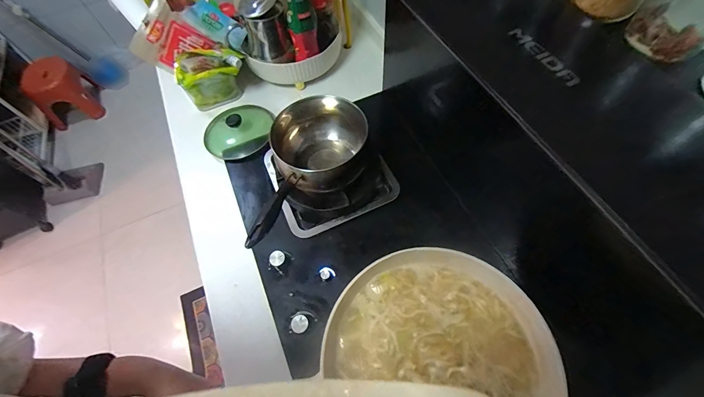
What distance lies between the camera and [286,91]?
875mm

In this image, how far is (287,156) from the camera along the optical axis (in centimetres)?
65.1

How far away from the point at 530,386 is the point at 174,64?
0.957 m

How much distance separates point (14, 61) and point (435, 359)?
2.885 m

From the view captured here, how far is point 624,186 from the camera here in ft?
1.291

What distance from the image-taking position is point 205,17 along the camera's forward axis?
0.751 m

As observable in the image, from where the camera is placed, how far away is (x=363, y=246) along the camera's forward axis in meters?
0.639

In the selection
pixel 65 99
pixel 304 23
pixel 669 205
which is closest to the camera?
pixel 669 205

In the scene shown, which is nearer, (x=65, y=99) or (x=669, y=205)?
(x=669, y=205)

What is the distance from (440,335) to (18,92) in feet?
7.677

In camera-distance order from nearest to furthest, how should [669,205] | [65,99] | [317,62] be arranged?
[669,205]
[317,62]
[65,99]

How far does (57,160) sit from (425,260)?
8.433 ft

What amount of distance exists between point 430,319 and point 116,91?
267.0cm

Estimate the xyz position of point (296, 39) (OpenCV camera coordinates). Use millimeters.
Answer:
(-134, -383, 752)

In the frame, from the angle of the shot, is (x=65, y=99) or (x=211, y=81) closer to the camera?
(x=211, y=81)

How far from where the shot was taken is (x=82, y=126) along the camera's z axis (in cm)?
213.5

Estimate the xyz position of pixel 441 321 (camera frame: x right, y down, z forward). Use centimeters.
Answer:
(13.1, 18.0, 45.9)

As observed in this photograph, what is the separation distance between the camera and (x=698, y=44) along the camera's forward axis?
276 mm

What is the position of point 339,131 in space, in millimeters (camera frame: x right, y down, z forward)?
(-27, -142, 663)

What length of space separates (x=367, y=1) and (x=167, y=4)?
21.77 inches

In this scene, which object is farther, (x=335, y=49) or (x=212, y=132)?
(x=335, y=49)

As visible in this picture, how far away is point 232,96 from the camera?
0.868 m

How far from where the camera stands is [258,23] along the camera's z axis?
2.505ft
